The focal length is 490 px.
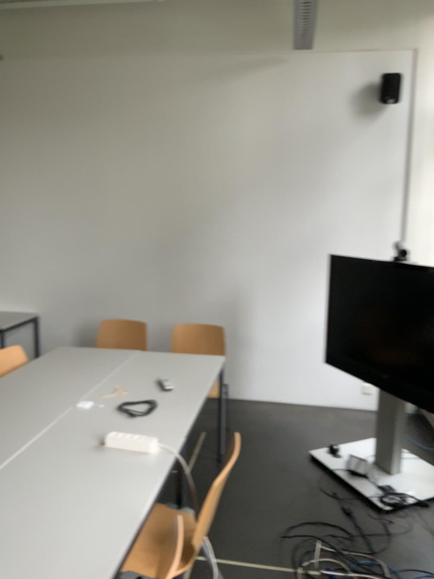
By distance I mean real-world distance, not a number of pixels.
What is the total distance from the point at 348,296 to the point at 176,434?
1.96 metres

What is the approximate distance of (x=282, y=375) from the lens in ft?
14.4

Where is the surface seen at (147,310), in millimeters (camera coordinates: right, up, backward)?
(-642, -248, -4520)

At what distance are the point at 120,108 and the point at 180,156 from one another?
70cm

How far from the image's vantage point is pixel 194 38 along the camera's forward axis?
13.6 feet

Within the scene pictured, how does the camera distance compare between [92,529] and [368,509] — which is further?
[368,509]

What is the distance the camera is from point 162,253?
14.6ft

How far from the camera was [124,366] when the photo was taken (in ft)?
9.82

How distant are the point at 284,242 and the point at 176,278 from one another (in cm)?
103

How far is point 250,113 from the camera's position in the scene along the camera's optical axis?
4.16 metres

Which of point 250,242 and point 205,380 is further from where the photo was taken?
point 250,242

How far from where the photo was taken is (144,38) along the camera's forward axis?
166 inches

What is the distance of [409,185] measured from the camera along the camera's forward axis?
4004 mm

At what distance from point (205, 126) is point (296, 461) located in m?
2.81

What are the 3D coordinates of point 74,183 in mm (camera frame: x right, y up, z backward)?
(-1306, 921, -4492)

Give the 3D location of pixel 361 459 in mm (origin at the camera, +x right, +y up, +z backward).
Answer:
(998, -1206, -3338)

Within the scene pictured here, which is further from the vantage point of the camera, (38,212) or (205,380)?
(38,212)

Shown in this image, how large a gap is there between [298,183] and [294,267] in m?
0.72

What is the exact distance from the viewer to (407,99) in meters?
3.92

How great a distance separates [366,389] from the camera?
4.28 metres

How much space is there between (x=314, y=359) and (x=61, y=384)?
2414 mm

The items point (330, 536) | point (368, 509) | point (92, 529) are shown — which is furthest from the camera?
point (368, 509)

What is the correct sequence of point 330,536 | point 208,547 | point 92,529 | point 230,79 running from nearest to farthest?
point 92,529 < point 208,547 < point 330,536 < point 230,79
